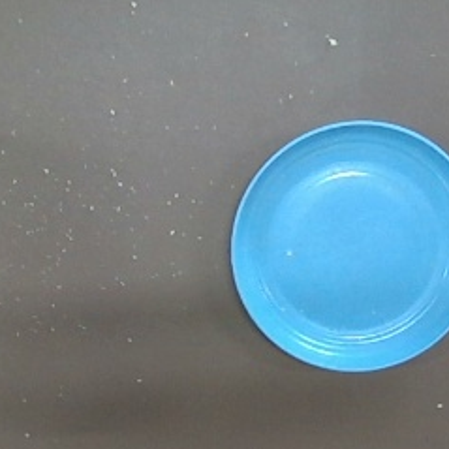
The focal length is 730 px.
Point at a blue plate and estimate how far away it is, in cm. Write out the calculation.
Location: (359, 243)
Endpoints: (303, 136), (413, 356)
Apparent size = √((413 − 303)² + (356 − 136)²) = 246 px
True size ≈ 19.7 cm
Distance = focal length × true size / apparent size = 730 × 19.7 / 246 = 58.5 cm
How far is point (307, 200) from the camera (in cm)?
57.6
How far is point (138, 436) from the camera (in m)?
0.623
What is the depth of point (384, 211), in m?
0.579
